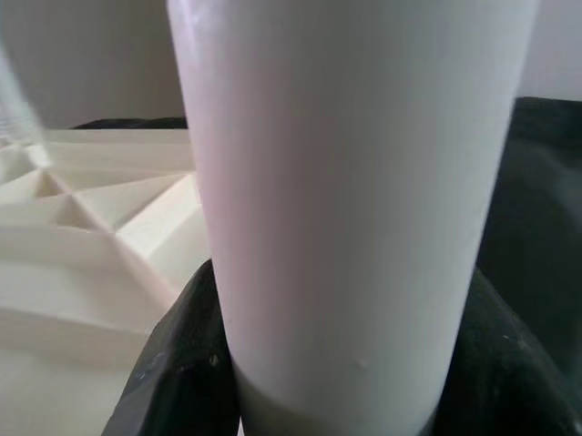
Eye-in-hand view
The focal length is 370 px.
The straight-line distance between the surface at [410, 389] and the surface at [456, 35] is 0.048 meters.
From the lens, the surface at [530, 357] is about 0.055 meters away.
From where the picture was taken, the surface at [427, 422] is about 0.060 meters away.
In the real scene, the surface at [186, 315] and the surface at [427, 422] are separated by 0.044 meters, point to point.
With the surface at [456, 35] set to zero depth, the surface at [186, 315] sits at 0.023 meters.
Measured in 3D, the distance from the surface at [530, 357] to the surface at [265, 372] is 0.040 meters.
The surface at [265, 372] lies at roughly 0.056 meters from the camera.
